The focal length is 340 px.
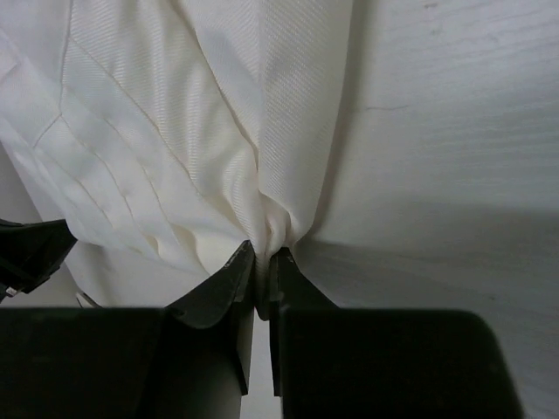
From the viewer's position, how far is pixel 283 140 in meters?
0.12

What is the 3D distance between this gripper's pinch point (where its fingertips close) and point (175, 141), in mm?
69

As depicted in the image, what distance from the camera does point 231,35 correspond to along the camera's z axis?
0.12 m

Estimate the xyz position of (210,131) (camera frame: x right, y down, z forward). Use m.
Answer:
(-0.030, -0.036, 0.149)

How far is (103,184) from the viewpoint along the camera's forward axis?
0.24 m

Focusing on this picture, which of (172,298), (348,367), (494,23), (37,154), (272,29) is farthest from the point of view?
(172,298)

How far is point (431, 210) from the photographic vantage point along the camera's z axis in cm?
9.9

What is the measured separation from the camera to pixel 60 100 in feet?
0.69

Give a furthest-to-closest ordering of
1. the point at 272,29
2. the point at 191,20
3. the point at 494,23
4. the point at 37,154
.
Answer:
the point at 37,154 > the point at 191,20 > the point at 272,29 > the point at 494,23

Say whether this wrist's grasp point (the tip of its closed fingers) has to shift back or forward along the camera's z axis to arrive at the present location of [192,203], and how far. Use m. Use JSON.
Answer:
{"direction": "forward", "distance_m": 0.029}

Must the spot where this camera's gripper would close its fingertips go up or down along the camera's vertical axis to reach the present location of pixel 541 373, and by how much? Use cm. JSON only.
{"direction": "down", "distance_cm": 2.8}

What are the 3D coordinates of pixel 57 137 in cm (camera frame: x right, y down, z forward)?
(-15.5, -5.4, 23.6)

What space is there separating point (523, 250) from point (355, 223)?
5.0cm

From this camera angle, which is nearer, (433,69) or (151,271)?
(433,69)

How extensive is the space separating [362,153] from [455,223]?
3.4 cm

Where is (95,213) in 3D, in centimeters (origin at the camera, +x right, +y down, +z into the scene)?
(-14.7, -0.1, 27.2)

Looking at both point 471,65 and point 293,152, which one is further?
point 293,152

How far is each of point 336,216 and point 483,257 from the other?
0.163 ft

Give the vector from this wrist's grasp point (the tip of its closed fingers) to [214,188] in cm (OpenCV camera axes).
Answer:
(-2.5, -2.9, 1.4)

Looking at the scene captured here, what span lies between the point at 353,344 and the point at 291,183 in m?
0.10

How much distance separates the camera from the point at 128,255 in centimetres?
36.2

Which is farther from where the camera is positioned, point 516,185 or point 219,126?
point 219,126

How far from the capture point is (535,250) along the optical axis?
8.4cm

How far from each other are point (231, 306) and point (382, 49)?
0.252 feet

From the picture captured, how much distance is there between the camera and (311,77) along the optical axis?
0.337ft

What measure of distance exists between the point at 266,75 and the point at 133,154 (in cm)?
12.2

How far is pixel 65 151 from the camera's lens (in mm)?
241
